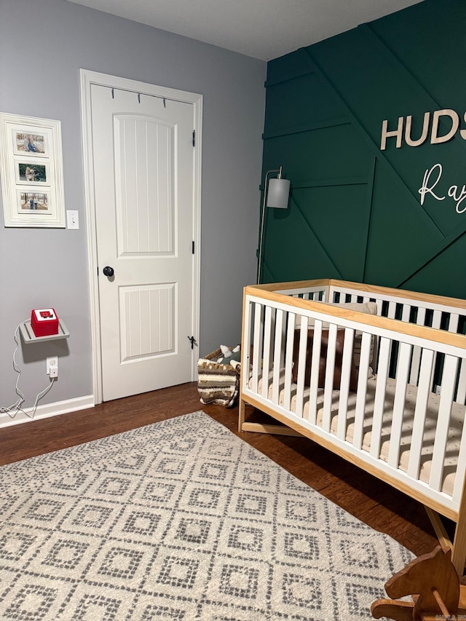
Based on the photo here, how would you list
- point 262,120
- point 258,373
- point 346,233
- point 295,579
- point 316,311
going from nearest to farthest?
1. point 295,579
2. point 316,311
3. point 258,373
4. point 346,233
5. point 262,120

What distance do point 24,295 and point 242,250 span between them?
1642 millimetres

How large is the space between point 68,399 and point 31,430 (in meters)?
0.32

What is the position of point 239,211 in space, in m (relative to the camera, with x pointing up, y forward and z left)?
(0.77, 3.36, -0.05)

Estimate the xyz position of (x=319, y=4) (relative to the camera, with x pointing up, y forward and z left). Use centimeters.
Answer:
(165, 232, -47)

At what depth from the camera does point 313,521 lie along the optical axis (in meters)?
1.79

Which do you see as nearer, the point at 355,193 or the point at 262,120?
the point at 355,193

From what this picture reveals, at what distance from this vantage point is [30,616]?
4.41 feet

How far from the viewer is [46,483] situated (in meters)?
2.00

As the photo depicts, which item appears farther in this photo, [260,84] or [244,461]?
[260,84]

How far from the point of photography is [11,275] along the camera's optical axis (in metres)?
2.45

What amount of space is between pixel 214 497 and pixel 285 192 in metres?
2.05

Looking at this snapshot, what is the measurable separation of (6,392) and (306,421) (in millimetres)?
1756

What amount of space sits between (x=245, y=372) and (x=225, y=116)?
6.21ft

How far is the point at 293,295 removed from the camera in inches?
104

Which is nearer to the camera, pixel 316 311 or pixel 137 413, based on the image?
pixel 316 311

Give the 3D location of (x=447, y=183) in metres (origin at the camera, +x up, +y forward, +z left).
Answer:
(0.66, 2.25, -1.12)

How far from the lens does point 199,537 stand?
168cm

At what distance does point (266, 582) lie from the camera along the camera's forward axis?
4.88 feet

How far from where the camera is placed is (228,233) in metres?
3.33

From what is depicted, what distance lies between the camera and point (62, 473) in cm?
208

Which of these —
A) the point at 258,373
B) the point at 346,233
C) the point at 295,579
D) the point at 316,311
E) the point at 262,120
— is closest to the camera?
the point at 295,579

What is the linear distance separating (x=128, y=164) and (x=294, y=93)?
4.29ft
